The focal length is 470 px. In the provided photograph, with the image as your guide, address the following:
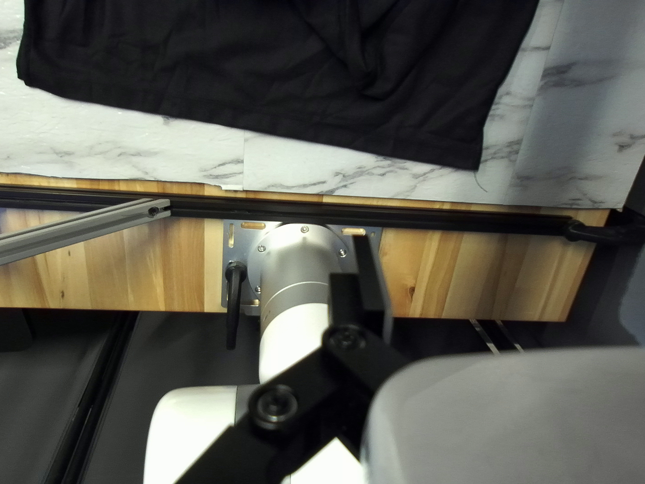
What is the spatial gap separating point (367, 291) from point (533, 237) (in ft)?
1.797

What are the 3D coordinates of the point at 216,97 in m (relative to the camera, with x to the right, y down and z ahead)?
(-0.107, -0.145, 0.470)

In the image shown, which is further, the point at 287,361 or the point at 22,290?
the point at 22,290

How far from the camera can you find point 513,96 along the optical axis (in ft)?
1.676

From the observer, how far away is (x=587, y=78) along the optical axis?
51.2 cm

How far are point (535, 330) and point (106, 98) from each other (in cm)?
62.5

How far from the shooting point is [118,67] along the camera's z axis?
0.447m

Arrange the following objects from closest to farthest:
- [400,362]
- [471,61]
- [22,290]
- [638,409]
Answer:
[638,409], [400,362], [471,61], [22,290]

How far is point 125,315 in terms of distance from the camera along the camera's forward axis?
1.090 meters

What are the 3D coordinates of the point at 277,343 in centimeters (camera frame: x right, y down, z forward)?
(-3.9, 8.7, 40.1)

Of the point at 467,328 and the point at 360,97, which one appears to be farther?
the point at 467,328

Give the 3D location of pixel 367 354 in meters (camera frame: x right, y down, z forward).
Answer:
(0.010, 0.024, 0.101)

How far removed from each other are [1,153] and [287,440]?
513 millimetres

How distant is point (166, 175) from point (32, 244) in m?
0.150

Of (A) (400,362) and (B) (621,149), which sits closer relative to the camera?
(A) (400,362)

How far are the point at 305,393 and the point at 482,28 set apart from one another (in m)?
0.472

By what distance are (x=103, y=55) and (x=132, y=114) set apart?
2.30 inches

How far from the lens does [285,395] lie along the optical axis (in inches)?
3.77

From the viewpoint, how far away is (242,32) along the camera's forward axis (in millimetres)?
448

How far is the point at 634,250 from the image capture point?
594 mm

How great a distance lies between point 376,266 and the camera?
127mm

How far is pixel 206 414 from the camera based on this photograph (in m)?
0.299

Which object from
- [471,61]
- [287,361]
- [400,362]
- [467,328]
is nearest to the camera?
[400,362]
